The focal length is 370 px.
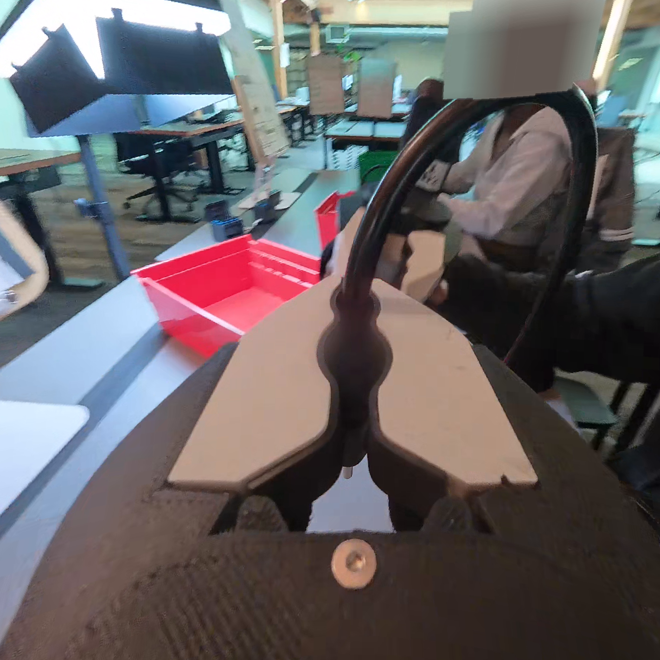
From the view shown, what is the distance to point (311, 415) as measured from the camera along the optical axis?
3.04 inches

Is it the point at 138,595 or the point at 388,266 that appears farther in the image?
the point at 388,266

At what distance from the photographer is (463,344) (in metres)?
0.094

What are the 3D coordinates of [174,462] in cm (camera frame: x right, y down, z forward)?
(-2.7, 2.3, 7.1)

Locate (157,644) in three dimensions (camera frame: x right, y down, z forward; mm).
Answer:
(-19, 36, 47)

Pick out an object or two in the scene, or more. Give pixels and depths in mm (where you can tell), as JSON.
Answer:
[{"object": "red bin", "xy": [220, 297], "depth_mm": 695}, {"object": "power cord", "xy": [393, 171]}]

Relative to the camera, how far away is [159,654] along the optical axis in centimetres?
4.6

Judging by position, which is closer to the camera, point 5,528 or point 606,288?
point 5,528

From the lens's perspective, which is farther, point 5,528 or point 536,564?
point 5,528

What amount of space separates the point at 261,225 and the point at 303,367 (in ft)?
3.470

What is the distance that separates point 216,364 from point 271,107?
4.513ft

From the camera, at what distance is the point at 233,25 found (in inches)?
41.52

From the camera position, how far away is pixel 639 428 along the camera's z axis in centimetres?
81.0

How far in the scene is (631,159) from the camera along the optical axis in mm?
888

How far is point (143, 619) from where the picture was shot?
0.049 meters

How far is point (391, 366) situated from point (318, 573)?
47 millimetres

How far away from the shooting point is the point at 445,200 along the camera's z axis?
100.9cm

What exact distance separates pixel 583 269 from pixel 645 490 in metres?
0.887
